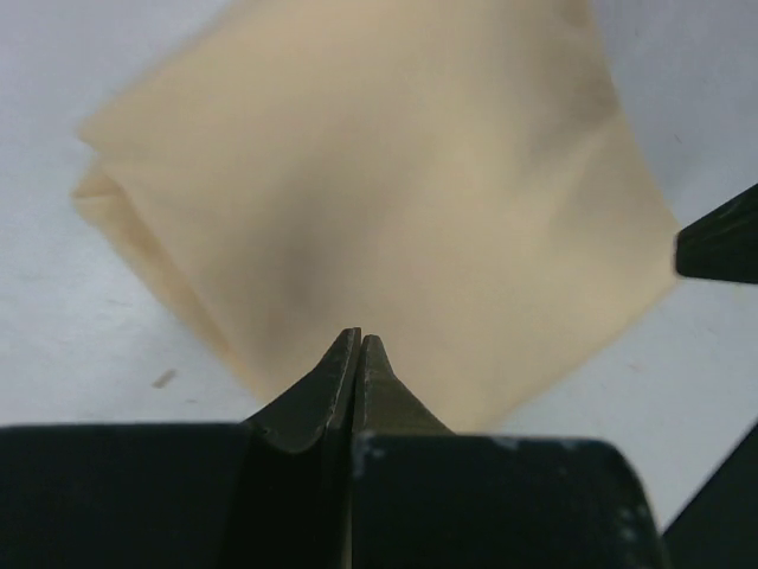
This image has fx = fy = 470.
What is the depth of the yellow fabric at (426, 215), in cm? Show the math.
Actual size: about 33.3 cm
Endpoints: (83, 215), (670, 215)
Size in pixels = 670 - 83 = 587 px
Depth = focal length * actual size / size in pixels = 470 * 33.3 / 587 = 26.7 cm
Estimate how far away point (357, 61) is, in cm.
22.7
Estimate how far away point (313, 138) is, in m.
0.228
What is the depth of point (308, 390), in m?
0.095
